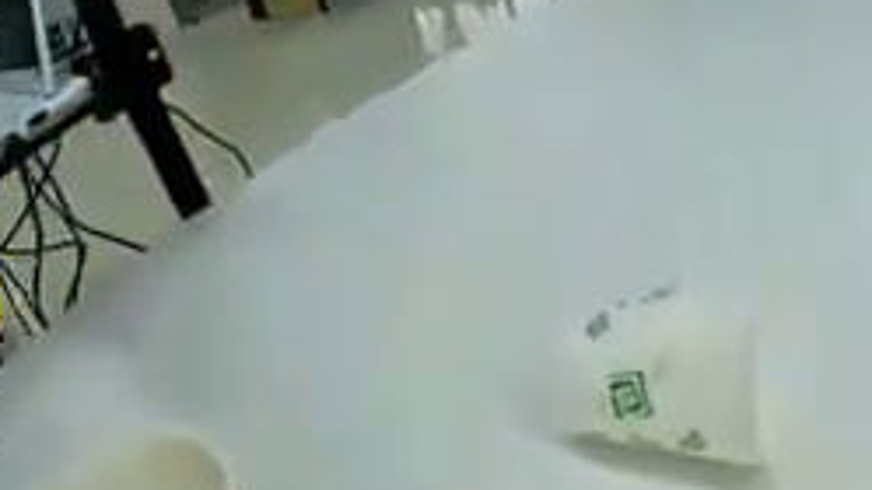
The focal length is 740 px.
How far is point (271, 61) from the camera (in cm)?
390.7
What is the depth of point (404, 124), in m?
0.624
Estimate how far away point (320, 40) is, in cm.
397.8
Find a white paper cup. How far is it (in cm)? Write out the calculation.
Pixel: (656, 372)
Edge pixels: (655, 448), (681, 293)
Size in pixels = √((681 - 655)² + (448 - 293)²) = 157 px
Real size ≈ 5.7 cm
Distance = focal length · real size / size in pixels = 740 · 5.7 / 157 = 26.9 cm
